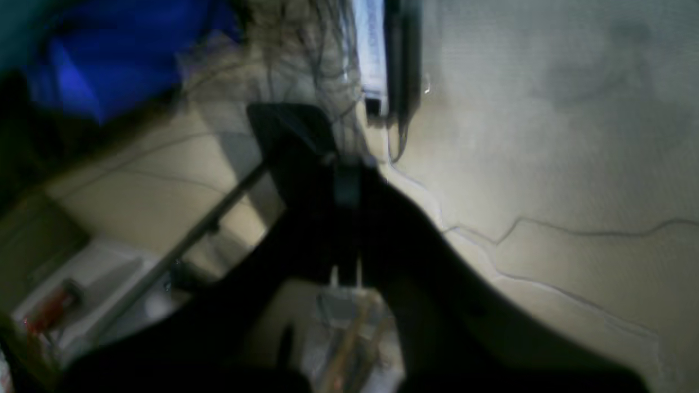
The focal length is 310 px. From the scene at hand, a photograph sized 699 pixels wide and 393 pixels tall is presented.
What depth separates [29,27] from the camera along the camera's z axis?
0.15 m

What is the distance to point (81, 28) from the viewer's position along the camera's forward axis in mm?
162

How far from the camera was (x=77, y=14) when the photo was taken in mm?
160

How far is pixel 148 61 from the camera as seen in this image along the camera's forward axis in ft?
0.62

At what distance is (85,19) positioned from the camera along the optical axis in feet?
0.53

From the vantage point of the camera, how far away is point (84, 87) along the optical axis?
17.1 cm

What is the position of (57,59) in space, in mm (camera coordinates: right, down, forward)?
(-156, -73, 163)

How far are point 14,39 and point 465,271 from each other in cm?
22.3

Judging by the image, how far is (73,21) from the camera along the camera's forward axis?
0.16 metres

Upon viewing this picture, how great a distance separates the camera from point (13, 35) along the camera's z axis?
0.473 ft

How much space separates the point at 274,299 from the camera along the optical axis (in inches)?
2.39

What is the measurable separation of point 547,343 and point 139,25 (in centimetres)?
23.8

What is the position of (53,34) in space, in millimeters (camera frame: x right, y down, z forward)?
(-151, -83, 155)

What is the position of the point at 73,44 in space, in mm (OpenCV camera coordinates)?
(-146, -80, 161)

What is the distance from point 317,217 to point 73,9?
182mm
